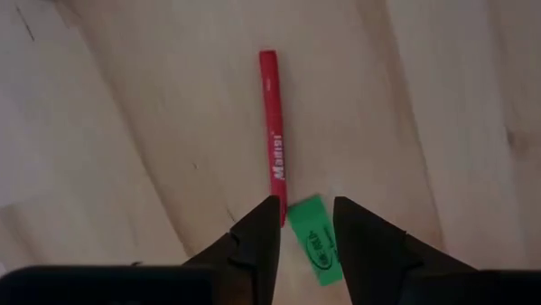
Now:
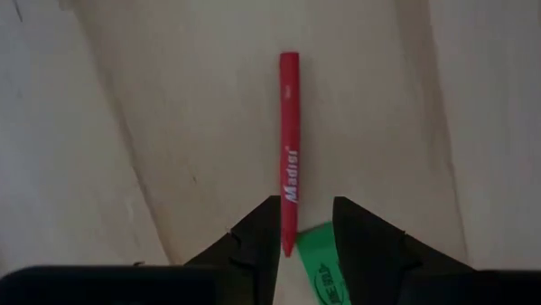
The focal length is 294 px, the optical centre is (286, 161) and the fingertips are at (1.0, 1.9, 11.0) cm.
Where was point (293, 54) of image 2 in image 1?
[272, 52]
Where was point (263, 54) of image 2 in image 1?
[243, 52]
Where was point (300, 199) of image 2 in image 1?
[287, 177]
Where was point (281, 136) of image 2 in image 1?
[266, 123]
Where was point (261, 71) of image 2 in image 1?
[243, 67]
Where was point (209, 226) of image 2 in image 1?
[211, 206]
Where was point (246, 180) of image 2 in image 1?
[239, 164]
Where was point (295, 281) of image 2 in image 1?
[289, 248]
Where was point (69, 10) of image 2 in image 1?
[73, 27]
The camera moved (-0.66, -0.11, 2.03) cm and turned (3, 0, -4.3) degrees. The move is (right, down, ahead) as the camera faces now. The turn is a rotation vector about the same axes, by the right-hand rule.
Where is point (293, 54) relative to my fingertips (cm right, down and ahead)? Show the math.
In image 1: (272, 52)
Lens distortion: small, but the point shifts too little to triangulate reliably
Depth ≈ 11.9 cm
Right of the camera = (x - centre x) × depth / focal length = (293 - 286) × 11.9 / 294 = 0.3 cm
Down from the camera = (y - centre y) × depth / focal length = (54 - 161) × 11.9 / 294 = -4.3 cm
From the fingertips = (right, down, depth) - fingertips = (0.3, -4.3, 11.9) - (1.0, 1.9, 11.0) = (-0.7, -6.2, 0.9) cm
Between the fingers? no
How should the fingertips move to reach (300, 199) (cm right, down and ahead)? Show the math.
In image 1: (287, 177)
Lens distortion: small
Corrected for the turn = (287, 177) rotated by (-3, 0, 4.3) degrees = (285, 193)
Disparity in x = 285 - 300 = -15 px
Pixels from centre = 285 - 286 = -1 px
Depth = (focal length × move right - pixels from centre × move ahead) / disparity = (294 × (-0.66) - (-1) × 2.03) / (-15) = (-194.04 - (-2.03)) / (-15) = -192.01 / (-15) = 12.8 cm
Right of the camera = (x - centre x) × depth / focal length = (300 - 286) × 12.8 / 294 = 0.6 cm
Down from the camera = (y - centre y) × depth / focal length = (199 - 161) × 12.8 / 294 = 1.7 cm
From the fingertips = (right, down, depth) - fingertips = (0.6, 1.7, 12.8) - (1.0, 1.9, 11.0) = (-0.4, -0.2, 1.8) cm
Between the fingers? no
